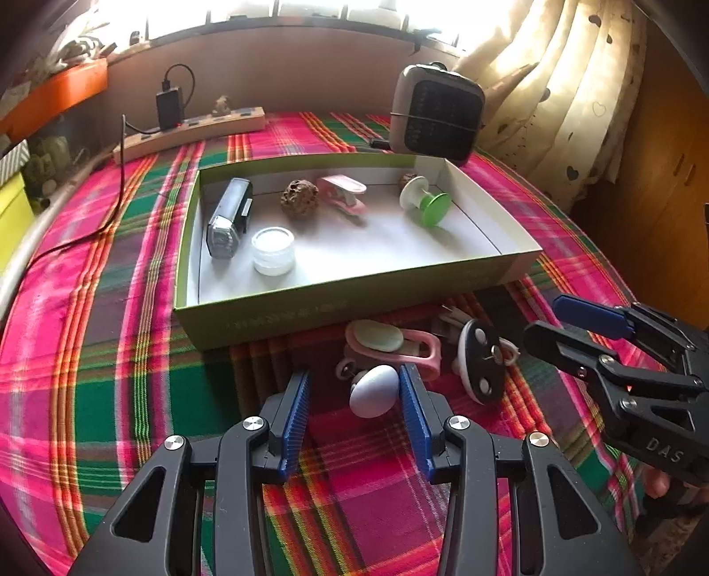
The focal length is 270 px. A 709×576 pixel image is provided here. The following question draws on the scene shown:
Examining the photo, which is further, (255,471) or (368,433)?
(368,433)

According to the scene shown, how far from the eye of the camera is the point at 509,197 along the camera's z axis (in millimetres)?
311

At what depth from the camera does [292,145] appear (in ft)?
0.992

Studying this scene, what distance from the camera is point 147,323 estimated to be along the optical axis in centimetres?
12.8

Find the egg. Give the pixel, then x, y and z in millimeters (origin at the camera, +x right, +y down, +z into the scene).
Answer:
(374, 391), at (8, 37, 107)

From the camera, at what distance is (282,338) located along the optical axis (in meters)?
0.138

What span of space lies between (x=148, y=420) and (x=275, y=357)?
77mm

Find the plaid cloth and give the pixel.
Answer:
(111, 398)

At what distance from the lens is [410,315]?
0.159m

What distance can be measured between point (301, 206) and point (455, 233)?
0.130m

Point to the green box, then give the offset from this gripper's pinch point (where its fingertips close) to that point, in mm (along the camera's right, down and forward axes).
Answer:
(310,310), offset (-20, -31, -4)

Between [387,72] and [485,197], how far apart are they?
0.461 m

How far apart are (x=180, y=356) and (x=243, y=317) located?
0.160ft

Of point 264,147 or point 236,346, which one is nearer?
point 236,346

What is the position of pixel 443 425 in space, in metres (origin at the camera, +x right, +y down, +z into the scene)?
(0.028, 0.040, 0.078)

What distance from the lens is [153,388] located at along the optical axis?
0.108 m

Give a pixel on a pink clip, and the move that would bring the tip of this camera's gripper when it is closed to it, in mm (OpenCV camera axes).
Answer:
(394, 343), offset (18, -16, -9)

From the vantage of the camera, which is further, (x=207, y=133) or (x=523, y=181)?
(x=523, y=181)

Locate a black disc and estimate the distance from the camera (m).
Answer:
(483, 367), 0.123 m

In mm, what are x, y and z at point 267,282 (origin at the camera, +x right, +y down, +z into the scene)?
(-52, -12, 158)

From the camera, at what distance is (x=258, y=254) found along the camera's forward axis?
0.149 meters

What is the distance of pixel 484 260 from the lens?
0.149 metres
